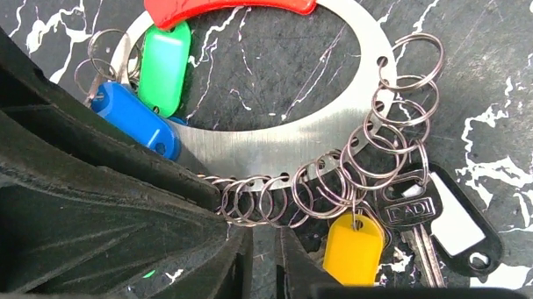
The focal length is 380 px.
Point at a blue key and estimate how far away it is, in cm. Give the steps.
Location: (118, 107)
Edge pixels: (98, 90), (180, 149)
Size in pixels = √((180 − 98)² + (149 − 90)²) = 101 px
Actual size ≈ 4.6 cm
Depth = focal length × actual size ÷ size in pixels = 380 × 4.6 ÷ 101 = 17.3 cm
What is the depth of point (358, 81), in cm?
14.6
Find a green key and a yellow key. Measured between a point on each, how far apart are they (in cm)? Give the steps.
Green key: pixel (165, 52), depth ≈ 17.3 cm
Yellow key: pixel (354, 246), depth ≈ 15.2 cm
Difference across the image ≈ 11.8 cm
Depth difference = 17.3 − 15.2 = 2.1 cm
Straight-line distance = √(difference across the image² + depth difference²) = √(11.8² + 2.1²) = 12.0 cm
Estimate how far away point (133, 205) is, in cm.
11.9
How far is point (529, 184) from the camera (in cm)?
12.9
